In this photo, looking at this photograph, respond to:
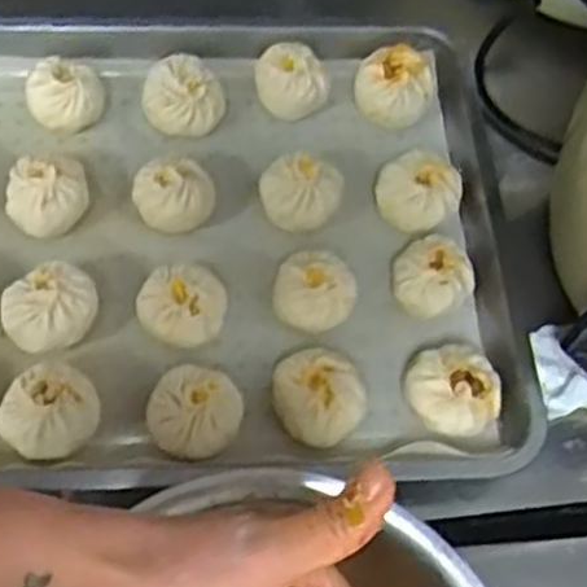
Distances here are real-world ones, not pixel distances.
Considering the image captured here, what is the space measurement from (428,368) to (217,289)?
0.156m

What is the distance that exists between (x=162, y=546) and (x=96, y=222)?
1.327 ft

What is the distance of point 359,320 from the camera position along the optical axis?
0.690m

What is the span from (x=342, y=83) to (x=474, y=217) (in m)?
0.165

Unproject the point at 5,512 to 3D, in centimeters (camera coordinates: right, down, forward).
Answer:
(-10.4, 8.0, 32.7)

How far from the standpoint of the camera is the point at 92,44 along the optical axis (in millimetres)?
745

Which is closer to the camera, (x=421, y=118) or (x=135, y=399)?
(x=135, y=399)

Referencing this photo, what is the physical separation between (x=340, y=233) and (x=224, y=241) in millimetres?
92

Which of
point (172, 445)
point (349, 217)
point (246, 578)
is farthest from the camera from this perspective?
point (349, 217)

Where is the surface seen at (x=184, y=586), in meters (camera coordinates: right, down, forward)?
(-0.038, 0.103, 0.322)

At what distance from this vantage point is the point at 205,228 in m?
0.702

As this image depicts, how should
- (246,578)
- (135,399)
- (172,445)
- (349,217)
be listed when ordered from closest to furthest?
(246,578) < (172,445) < (135,399) < (349,217)

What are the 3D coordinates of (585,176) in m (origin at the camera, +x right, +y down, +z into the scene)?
(0.207, -0.083, 0.654)

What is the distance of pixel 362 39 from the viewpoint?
765 mm

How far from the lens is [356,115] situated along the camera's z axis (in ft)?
2.474

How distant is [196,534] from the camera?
33.4 cm

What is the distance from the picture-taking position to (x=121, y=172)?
2.372 feet

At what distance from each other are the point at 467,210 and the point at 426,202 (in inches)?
2.06

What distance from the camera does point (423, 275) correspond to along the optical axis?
0.657m

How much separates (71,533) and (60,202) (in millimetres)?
377

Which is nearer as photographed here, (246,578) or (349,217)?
(246,578)

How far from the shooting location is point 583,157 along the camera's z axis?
25.65 inches

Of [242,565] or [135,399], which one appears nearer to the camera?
[242,565]
